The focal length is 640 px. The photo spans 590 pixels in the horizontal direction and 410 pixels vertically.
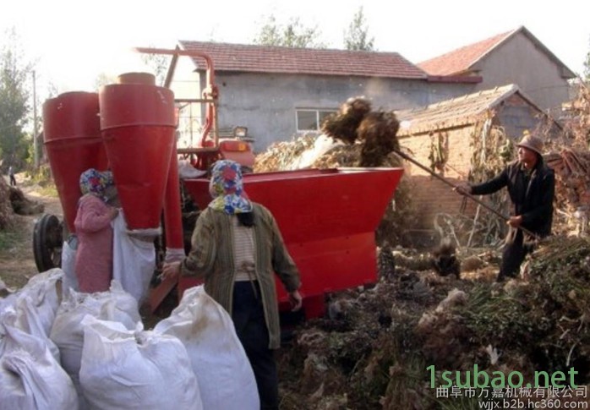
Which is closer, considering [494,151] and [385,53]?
[494,151]

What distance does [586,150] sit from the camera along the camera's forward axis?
8.13m

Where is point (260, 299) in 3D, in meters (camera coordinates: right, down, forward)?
(-0.20, 0.56, 3.76)

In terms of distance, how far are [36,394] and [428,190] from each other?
343 inches

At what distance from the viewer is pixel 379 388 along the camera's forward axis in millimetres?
3928

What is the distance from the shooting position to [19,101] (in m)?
36.9

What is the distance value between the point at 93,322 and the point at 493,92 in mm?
8674

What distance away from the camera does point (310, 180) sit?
15.7 ft

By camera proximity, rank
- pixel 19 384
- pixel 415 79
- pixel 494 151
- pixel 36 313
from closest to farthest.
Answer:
1. pixel 19 384
2. pixel 36 313
3. pixel 494 151
4. pixel 415 79

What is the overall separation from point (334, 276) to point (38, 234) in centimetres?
277

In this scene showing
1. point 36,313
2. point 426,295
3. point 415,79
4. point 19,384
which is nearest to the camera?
point 19,384

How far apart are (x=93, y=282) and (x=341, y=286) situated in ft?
6.43

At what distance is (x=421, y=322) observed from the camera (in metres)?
4.07

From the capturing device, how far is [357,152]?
6980 mm

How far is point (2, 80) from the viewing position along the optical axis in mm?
37094

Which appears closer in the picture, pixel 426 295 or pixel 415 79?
pixel 426 295

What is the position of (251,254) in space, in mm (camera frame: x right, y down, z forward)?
(-256, 289, 3744)

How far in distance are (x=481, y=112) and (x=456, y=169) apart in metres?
0.98

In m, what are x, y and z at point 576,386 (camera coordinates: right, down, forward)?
(1.42, 0.91, 3.20)

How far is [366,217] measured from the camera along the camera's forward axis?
5.31 m

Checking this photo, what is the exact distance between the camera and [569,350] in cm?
350

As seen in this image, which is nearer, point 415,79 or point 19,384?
point 19,384

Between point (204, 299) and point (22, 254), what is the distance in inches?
297
